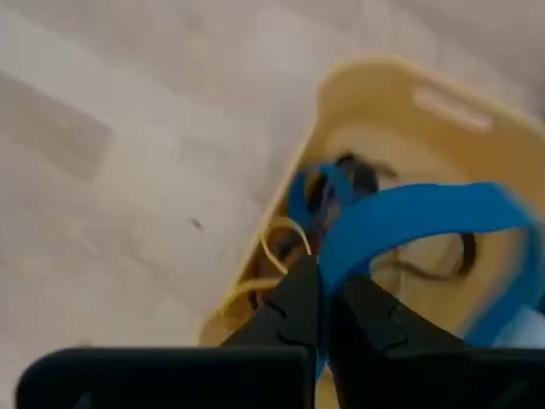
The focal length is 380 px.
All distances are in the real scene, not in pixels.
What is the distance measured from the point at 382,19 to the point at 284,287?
0.814ft

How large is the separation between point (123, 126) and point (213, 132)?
7.1cm

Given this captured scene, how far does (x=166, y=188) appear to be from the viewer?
0.283 meters

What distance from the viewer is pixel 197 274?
279 millimetres

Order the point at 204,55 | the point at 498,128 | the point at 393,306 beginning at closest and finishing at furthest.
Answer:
the point at 393,306 < the point at 498,128 < the point at 204,55

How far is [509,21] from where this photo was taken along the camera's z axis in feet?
0.831

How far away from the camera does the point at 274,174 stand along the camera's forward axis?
27.3 cm

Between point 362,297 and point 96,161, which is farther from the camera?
point 96,161

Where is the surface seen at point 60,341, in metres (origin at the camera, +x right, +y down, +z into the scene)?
(-0.165, 0.106, 0.292)

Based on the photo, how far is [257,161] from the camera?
0.275 meters

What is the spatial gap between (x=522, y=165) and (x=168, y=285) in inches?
9.59

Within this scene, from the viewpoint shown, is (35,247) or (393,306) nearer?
(393,306)

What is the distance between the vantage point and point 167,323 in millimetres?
282

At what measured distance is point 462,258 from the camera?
24.6 centimetres

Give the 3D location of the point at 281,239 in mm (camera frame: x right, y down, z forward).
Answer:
(6, 22, 237)

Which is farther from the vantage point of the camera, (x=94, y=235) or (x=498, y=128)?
(x=94, y=235)

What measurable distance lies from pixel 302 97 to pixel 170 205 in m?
0.126

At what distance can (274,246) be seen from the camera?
23.8 centimetres

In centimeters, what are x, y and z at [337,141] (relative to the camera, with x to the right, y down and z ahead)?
(4.6, -4.4, 26.4)

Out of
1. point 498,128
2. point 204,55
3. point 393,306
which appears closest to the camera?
point 393,306

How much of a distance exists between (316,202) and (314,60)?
10.8 cm

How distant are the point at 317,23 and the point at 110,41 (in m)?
0.159

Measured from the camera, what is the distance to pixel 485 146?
0.213 m
